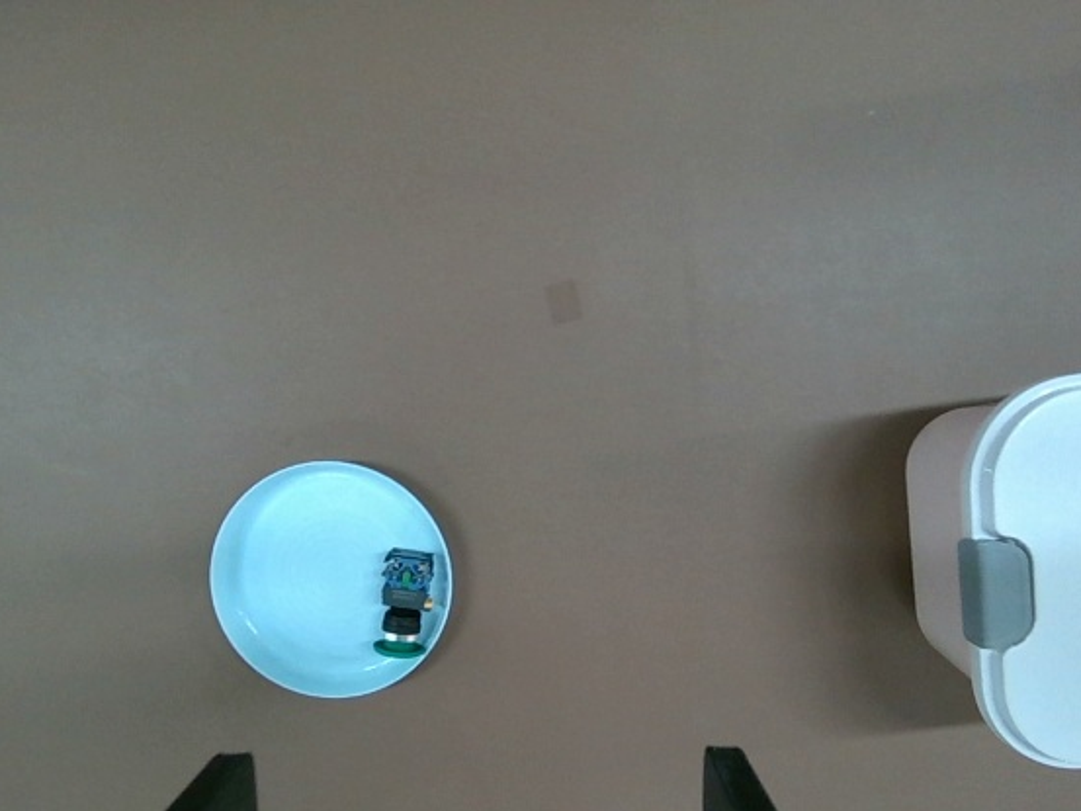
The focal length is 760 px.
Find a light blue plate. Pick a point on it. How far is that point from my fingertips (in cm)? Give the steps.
Where the fingertips would meet: at (484, 763), depth ≈ 16.4 cm
Light blue plate: at (302, 546), depth ≈ 58.8 cm
Ahead = object depth − fingertip depth = 58.8 − 16.4 = 42.4 cm
Right of the fingertips ≈ -16.9 cm
Down from the fingertips ≈ -0.9 cm
Total distance = √(ahead² + right² + down²) = √(42.4² + (-16.9)² + (-0.9)²) = 45.7 cm
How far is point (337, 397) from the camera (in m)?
0.579
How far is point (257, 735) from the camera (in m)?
0.609
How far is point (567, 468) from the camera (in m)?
0.583
